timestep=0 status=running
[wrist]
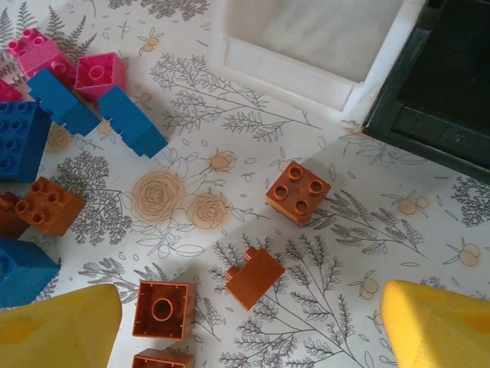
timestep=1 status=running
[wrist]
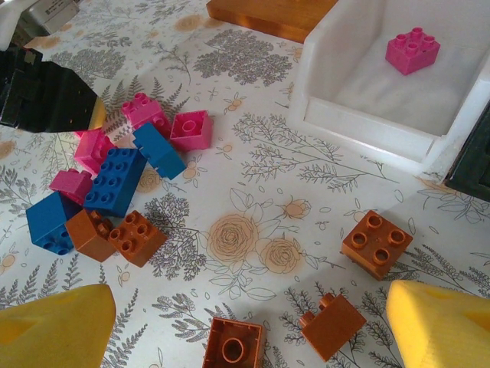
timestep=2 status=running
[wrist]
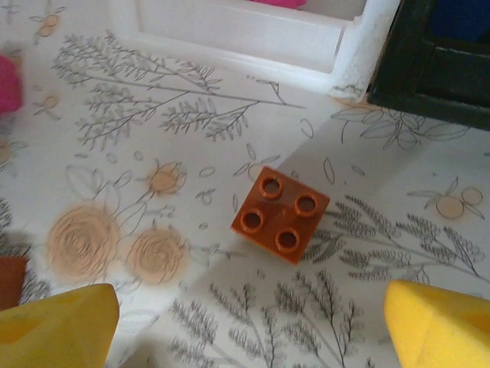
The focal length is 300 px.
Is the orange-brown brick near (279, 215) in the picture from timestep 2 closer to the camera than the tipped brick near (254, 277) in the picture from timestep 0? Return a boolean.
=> true
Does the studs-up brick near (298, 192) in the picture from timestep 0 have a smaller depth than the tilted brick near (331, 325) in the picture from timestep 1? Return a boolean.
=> false
